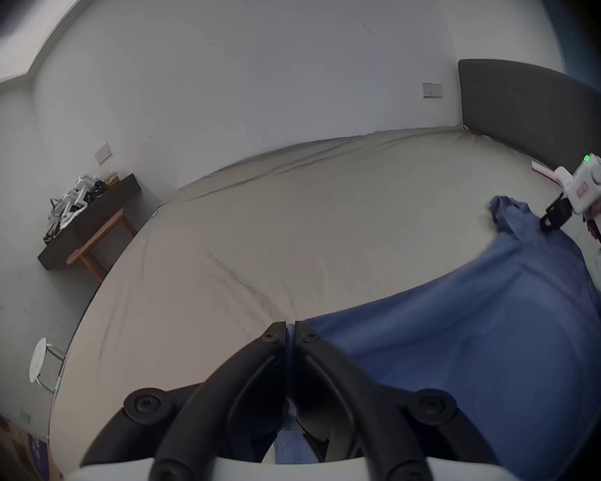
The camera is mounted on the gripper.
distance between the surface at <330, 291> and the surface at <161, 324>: 32.5 centimetres
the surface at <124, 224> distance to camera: 81.9 centimetres
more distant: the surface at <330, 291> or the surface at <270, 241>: the surface at <270, 241>
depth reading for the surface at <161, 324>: 30.1 centimetres
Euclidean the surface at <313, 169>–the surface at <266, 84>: 58.2 centimetres
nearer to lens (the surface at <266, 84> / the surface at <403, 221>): the surface at <403, 221>
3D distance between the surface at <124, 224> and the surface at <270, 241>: 99.9 centimetres
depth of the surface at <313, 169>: 71.0 centimetres
